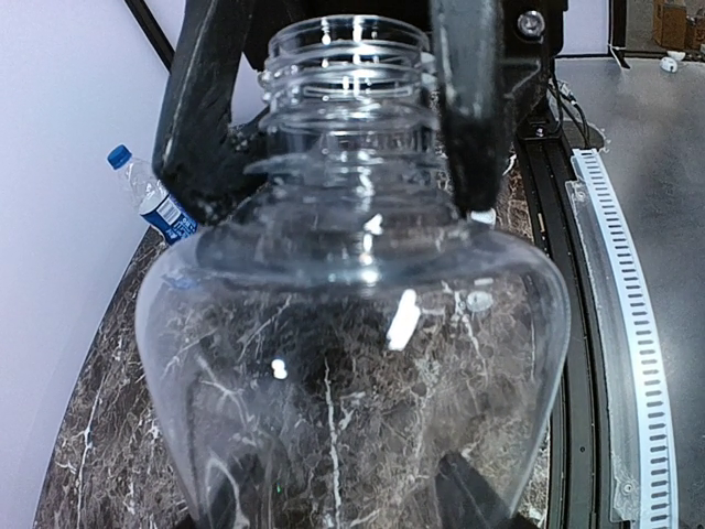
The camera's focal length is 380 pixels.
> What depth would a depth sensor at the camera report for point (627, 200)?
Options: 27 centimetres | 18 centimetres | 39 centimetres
39 centimetres
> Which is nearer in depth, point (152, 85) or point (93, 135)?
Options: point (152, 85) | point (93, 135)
point (93, 135)
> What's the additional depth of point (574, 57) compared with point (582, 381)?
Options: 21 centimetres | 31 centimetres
31 centimetres
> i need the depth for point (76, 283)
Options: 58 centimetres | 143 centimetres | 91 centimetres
58 centimetres
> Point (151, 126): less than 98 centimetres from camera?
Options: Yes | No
Yes
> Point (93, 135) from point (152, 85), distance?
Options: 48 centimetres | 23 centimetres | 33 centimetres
23 centimetres
